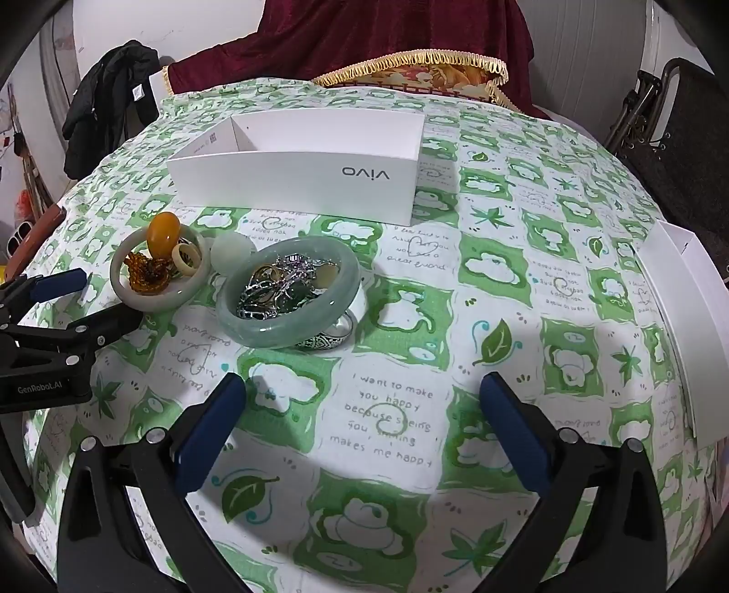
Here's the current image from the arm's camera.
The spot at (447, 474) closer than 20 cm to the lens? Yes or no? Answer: yes
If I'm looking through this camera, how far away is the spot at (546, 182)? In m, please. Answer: 0.209 m
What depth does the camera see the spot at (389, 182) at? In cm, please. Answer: 14.4 cm
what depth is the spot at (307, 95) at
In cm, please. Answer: 37.0 cm
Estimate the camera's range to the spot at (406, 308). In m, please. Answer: 0.134 m
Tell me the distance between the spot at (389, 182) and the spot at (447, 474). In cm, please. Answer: 14.3 cm
